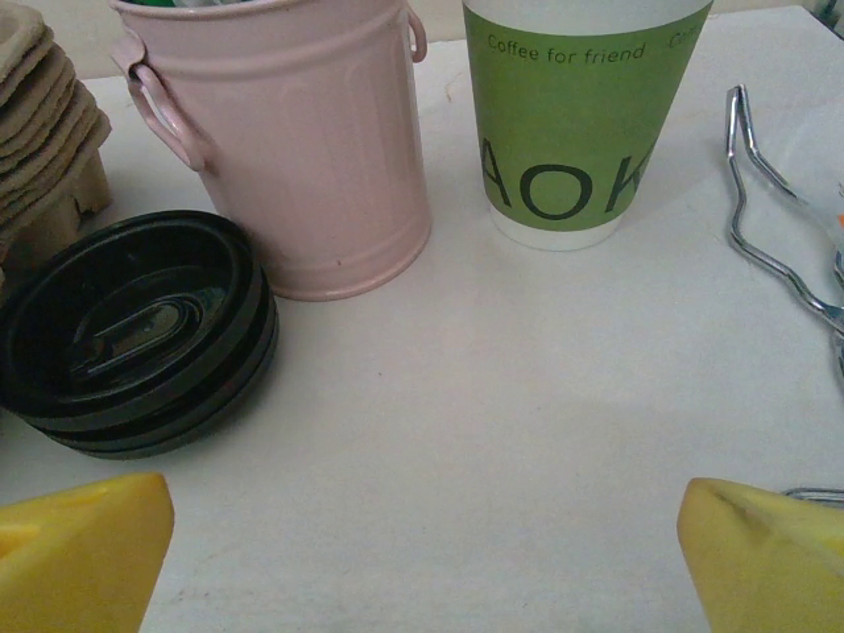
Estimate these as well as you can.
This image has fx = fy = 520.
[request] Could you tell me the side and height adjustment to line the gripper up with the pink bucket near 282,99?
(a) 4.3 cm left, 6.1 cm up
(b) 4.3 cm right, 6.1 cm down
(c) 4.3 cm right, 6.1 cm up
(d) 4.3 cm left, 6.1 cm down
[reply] a
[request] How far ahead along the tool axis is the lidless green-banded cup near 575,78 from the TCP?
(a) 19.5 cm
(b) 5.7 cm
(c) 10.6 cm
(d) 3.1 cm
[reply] c
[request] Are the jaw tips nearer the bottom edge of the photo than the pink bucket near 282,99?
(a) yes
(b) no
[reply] a
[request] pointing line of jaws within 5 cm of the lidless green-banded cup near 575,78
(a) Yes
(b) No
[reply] b
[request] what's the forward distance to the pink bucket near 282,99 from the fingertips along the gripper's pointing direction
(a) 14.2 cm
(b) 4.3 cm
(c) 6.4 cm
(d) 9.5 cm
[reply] d
